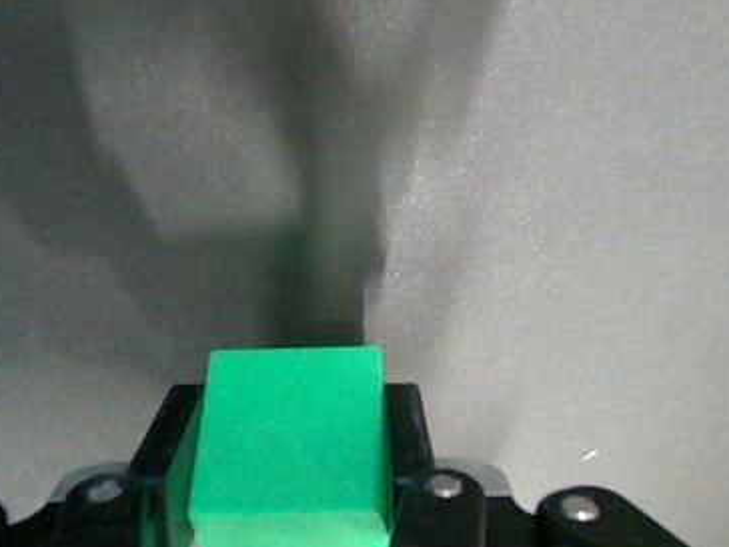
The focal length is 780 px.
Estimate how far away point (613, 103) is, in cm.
14.1
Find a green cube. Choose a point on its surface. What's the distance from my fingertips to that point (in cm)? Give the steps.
Where the fingertips would meet: pixel (296, 462), depth ≈ 16.4 cm
Green cube: pixel (291, 485), depth ≈ 13.1 cm
Ahead = object depth − fingertip depth = 13.1 − 16.4 = -3.3 cm
Right of the fingertips ≈ 0.1 cm
Down from the fingertips ≈ -0.8 cm
Straight-line distance = √(ahead² + right² + down²) = √((-3.3)² + 0.1² + (-0.8)²) = 3.4 cm
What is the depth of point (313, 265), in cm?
16.1
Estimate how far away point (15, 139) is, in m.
0.136
